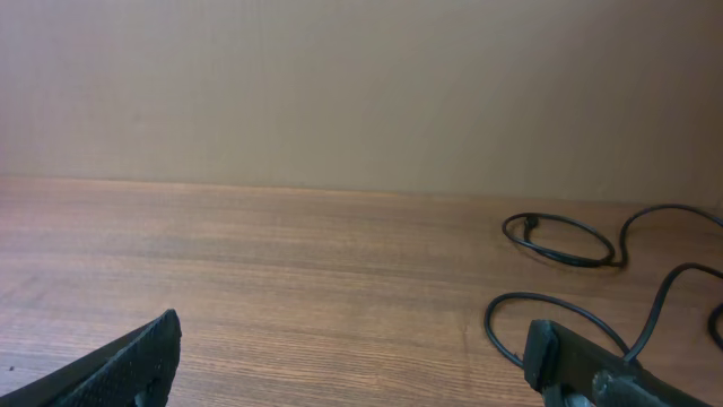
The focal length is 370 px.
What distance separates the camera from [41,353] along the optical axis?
1.055 feet

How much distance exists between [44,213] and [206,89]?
0.32m

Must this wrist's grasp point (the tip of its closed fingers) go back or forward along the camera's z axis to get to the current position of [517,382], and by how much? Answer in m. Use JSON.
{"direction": "forward", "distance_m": 0.202}

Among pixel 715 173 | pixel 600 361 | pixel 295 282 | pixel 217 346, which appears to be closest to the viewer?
pixel 600 361

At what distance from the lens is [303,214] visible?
0.56 m

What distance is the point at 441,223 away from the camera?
539 mm

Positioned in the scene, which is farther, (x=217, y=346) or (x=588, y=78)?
(x=588, y=78)

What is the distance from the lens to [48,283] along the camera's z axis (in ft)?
1.34

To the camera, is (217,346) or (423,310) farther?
(423,310)

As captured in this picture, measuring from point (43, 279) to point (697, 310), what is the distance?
27.96 inches

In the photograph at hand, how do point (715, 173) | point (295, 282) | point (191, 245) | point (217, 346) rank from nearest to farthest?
point (217, 346), point (295, 282), point (191, 245), point (715, 173)

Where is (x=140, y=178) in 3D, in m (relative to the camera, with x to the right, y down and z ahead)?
(-0.407, -0.046, 0.683)

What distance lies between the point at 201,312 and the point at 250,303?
48mm

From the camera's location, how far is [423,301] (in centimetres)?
38.5

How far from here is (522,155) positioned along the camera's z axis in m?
0.59

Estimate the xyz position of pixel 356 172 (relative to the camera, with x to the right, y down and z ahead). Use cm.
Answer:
(-0.2, -5.2, 63.2)

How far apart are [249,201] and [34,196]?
0.38 meters

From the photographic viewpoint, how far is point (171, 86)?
60.2cm

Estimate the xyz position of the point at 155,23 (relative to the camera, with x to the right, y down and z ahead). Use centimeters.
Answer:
(-31.3, -27.8, 56.2)

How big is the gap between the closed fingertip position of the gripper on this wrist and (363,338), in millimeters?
262

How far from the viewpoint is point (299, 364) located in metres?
0.31

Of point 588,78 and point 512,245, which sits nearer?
point 512,245

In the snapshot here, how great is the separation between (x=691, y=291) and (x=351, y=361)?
0.38m

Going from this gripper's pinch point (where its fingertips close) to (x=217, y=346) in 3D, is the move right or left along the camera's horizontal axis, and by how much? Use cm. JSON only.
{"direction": "left", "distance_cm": 12.6}

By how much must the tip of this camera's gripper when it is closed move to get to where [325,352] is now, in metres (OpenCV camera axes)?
(-0.028, 0.098, 0.230)

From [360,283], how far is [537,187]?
1.223 ft

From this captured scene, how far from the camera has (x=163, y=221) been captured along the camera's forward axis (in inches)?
21.41
